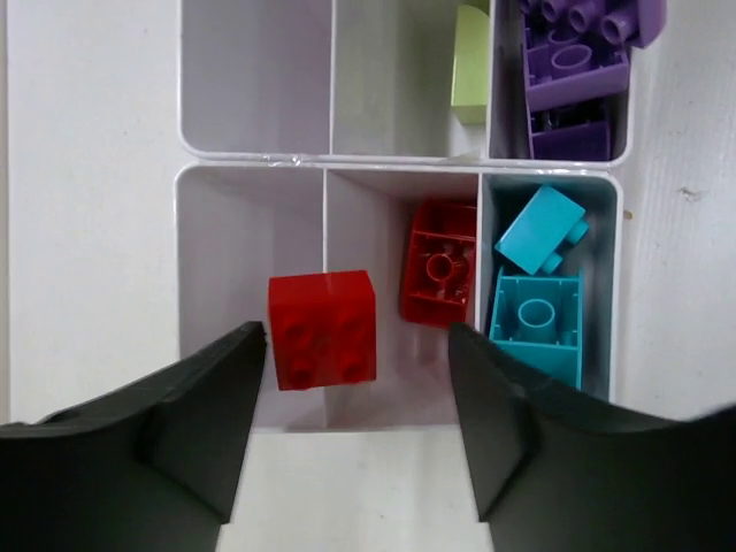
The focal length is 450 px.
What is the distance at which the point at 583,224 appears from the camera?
0.563ft

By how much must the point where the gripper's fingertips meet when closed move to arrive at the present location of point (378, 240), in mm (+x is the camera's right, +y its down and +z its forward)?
(9, -34, 49)

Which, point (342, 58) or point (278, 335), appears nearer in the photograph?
point (278, 335)

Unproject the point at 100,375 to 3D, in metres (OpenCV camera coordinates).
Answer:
(-0.224, 0.077, 0.369)

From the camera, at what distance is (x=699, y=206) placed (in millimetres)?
211

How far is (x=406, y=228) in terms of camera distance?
231 millimetres

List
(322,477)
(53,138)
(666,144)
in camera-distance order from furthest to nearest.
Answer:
(53,138)
(322,477)
(666,144)

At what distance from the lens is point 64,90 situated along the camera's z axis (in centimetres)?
36.5

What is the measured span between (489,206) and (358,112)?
61mm

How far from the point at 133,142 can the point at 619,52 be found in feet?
1.078

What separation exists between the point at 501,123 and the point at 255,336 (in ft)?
0.386

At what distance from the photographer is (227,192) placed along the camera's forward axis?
6.78 inches

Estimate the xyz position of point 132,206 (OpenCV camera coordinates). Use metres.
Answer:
(-0.184, -0.059, 0.345)

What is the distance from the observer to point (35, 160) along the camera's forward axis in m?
0.383

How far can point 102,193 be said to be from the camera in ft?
1.168

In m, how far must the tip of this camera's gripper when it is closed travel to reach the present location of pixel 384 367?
0.069

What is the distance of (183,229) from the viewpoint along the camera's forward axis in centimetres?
15.7

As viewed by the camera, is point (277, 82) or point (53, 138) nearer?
point (277, 82)

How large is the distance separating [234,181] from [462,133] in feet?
0.447

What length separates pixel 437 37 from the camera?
246 millimetres

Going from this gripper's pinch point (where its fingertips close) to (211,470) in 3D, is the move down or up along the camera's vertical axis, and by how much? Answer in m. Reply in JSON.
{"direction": "down", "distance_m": 0.027}

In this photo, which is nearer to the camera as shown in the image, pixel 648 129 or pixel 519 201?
pixel 519 201

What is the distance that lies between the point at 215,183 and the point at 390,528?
233 mm

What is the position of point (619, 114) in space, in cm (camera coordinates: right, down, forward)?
(9.7, -6.6, 17.4)

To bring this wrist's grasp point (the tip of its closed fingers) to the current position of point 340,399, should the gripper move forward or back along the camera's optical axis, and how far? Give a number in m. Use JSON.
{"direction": "forward", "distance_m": 0.022}

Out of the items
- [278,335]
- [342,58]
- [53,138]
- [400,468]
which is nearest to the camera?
[278,335]

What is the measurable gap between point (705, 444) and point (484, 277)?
0.131 metres
